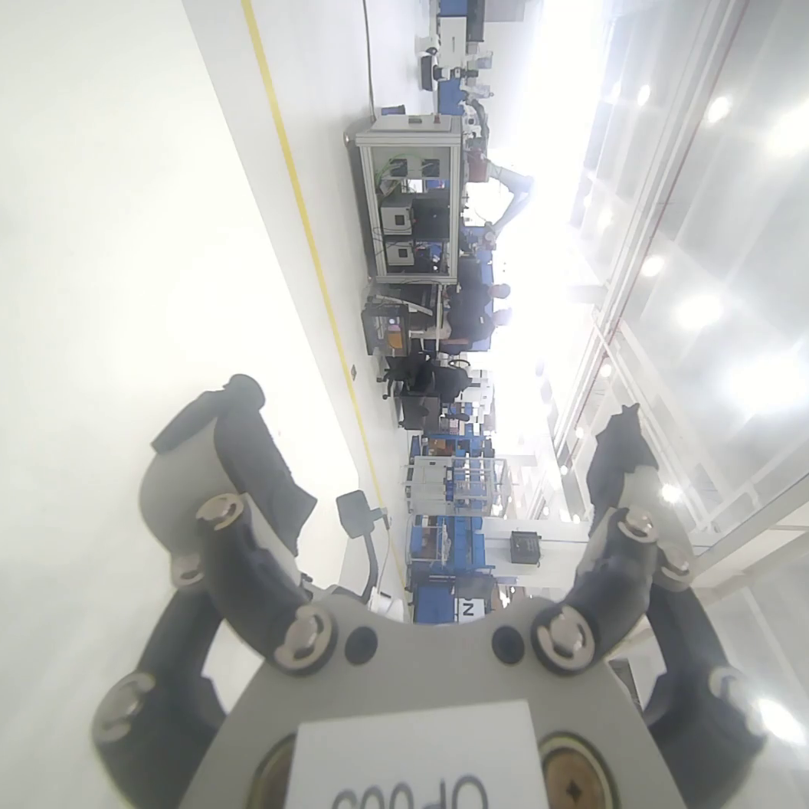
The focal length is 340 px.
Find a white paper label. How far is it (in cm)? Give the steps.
Pixel: (473, 757)
Edge pixels: (294, 754), (538, 754)
Size in pixels = 538 - 294 = 244 px
True size ≈ 3.9 cm
Distance = focal length · true size / size in pixels = 340 · 3.9 / 244 = 5.4 cm
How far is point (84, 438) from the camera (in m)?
0.24
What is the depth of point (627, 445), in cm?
11.1
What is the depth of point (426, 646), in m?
0.07
